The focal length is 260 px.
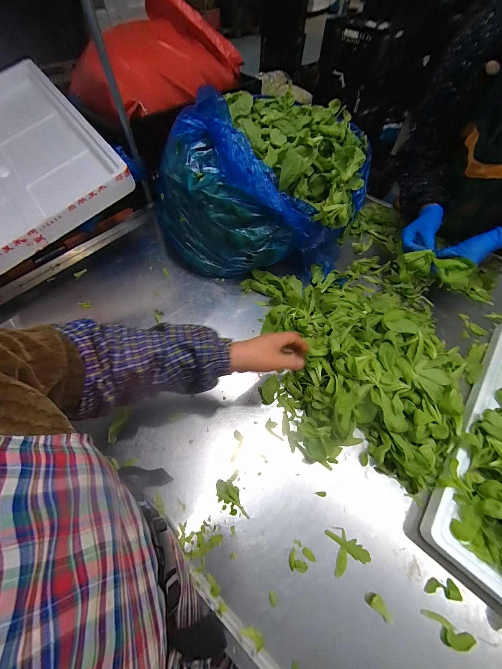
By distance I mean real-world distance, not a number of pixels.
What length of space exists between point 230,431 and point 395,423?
0.290 meters

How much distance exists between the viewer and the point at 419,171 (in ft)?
2.113

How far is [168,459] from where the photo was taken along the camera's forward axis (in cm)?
45.5

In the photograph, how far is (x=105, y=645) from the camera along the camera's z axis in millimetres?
166

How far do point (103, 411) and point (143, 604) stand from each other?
0.759ft

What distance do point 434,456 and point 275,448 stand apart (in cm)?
27.5

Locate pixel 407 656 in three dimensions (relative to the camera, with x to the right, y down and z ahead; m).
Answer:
(0.212, 0.436, 0.347)

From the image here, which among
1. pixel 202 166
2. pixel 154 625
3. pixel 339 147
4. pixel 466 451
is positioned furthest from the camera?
pixel 339 147

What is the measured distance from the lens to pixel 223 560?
1.272 feet

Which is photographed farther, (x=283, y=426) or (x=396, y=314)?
(x=396, y=314)

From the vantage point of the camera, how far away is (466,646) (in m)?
0.345

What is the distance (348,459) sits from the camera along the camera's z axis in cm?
47.0

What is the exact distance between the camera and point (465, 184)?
1.823ft

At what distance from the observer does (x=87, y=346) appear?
1.060 feet

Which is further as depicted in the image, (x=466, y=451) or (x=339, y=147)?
(x=339, y=147)

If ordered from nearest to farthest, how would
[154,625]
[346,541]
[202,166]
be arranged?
[154,625] → [346,541] → [202,166]

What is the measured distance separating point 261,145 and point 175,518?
73.4 centimetres

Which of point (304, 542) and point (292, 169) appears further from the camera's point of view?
point (292, 169)

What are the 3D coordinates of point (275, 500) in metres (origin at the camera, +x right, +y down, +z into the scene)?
(0.042, 0.279, 0.431)

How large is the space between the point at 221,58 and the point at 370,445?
3.996 ft

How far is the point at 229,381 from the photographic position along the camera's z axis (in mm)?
802

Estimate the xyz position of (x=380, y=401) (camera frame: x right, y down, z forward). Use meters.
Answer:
(0.226, 0.117, 0.449)

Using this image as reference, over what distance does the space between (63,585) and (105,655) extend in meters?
0.052
